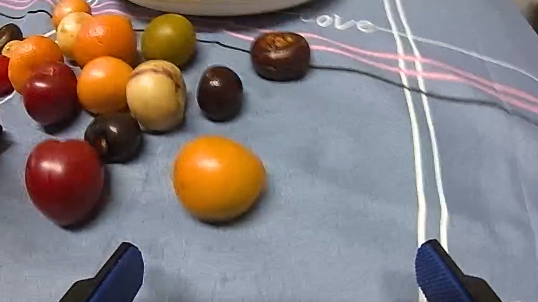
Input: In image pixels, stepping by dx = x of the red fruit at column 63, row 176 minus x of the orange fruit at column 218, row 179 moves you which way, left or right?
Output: Left.
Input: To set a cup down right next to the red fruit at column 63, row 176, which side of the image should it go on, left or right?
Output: Left.
